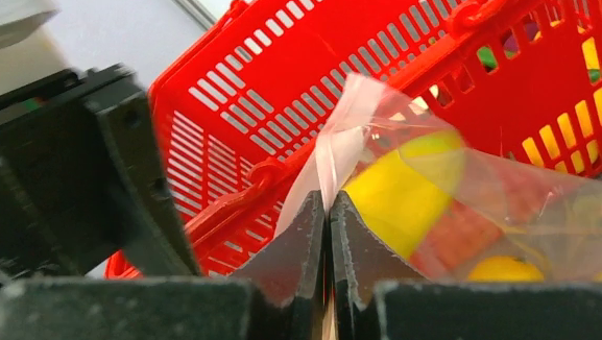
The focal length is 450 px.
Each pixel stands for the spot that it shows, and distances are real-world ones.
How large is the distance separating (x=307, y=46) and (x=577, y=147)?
0.326 meters

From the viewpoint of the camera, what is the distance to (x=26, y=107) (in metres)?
0.158

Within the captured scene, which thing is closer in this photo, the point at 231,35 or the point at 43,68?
the point at 43,68

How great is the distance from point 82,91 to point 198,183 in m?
0.312

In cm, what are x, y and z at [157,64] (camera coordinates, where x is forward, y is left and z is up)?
(94.9, 29.7, 22.1)

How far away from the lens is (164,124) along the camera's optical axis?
0.491 meters

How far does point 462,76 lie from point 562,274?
143 millimetres

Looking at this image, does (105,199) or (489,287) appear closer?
(489,287)

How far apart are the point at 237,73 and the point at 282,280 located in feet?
1.631

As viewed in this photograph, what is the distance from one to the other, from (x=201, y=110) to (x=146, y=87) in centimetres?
43.0

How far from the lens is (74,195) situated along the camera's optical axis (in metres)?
0.183

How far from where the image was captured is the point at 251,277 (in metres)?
0.080

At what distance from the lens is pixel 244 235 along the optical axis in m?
0.306

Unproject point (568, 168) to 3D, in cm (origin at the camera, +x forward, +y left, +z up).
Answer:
(35.1, -21.7, 0.1)

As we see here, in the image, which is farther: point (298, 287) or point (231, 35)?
point (231, 35)

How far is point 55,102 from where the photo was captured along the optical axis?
0.159 m

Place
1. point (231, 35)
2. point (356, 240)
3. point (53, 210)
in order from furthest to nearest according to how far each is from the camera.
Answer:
point (231, 35)
point (53, 210)
point (356, 240)

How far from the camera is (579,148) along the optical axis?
0.337 m

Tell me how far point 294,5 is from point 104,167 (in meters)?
0.397

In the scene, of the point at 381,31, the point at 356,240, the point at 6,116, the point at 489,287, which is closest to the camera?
the point at 489,287

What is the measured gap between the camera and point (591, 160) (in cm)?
35.2

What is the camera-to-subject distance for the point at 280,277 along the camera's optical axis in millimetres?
80

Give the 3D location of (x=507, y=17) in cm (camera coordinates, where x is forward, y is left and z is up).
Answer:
(22.9, -11.1, 8.2)
